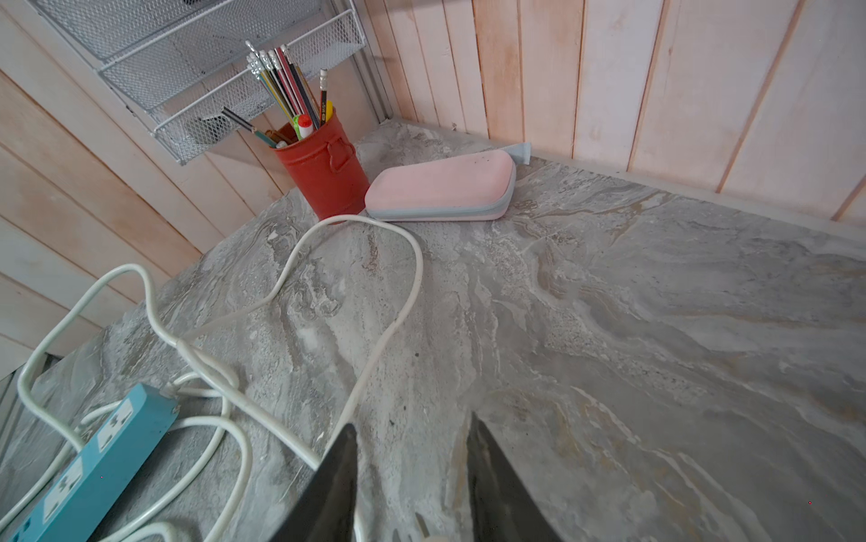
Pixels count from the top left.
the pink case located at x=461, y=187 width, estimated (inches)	3
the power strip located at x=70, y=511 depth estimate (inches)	9
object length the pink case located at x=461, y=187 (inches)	7
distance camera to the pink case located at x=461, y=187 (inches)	12
